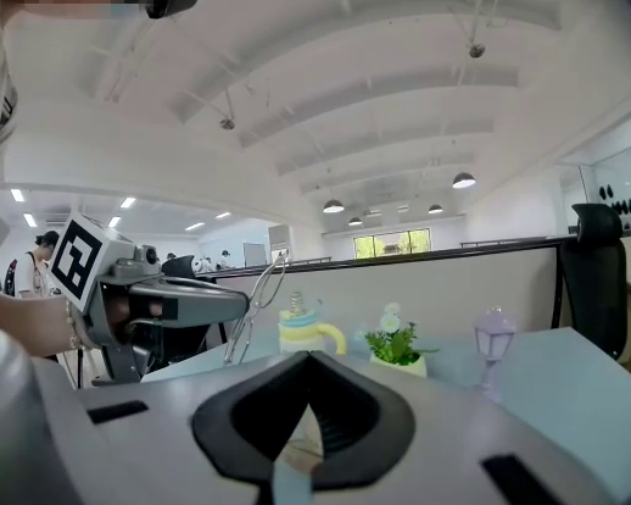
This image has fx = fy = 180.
By my estimate, the surface at <146, 354> is 0.11 m from the camera.
By my estimate, the surface at <397, 183> is 5.31 m from the camera.
By my estimate, the surface at <268, 143> is 3.64 m from the camera.
By my estimate, the surface at <299, 242> is 5.49 m from the camera.
By my estimate, the surface at <247, 245> is 5.15 m from the camera.
By my estimate, the surface at <344, 131> is 3.51 m from the camera.
From where the picture was taken, the surface at <216, 317> is about 0.14 m away.
